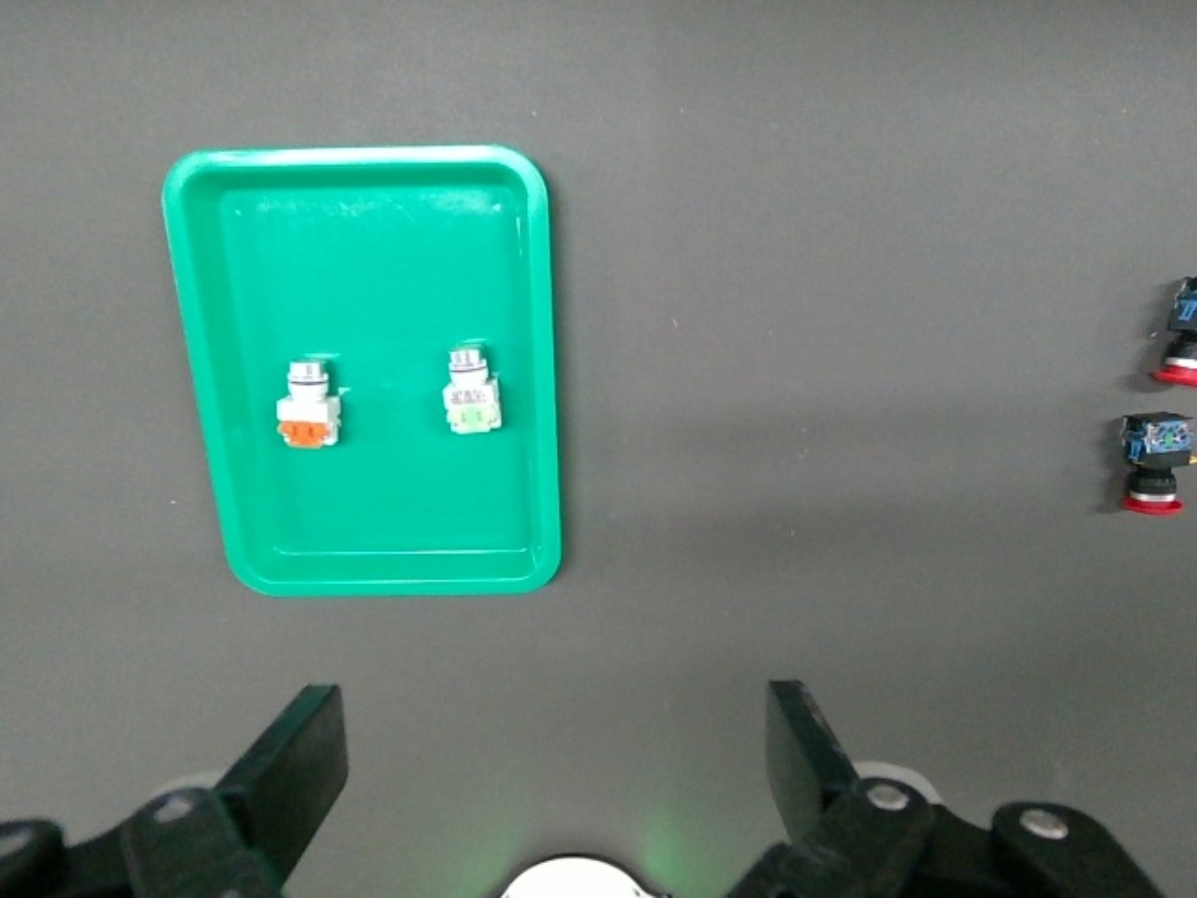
Planning a pinch grasp on the green tray: how wide is it? [inches] Return JSON. Answer: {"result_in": 10.5}
At what distance from the camera does the green tray appear? [inches] Return JSON. Answer: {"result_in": 21.0}
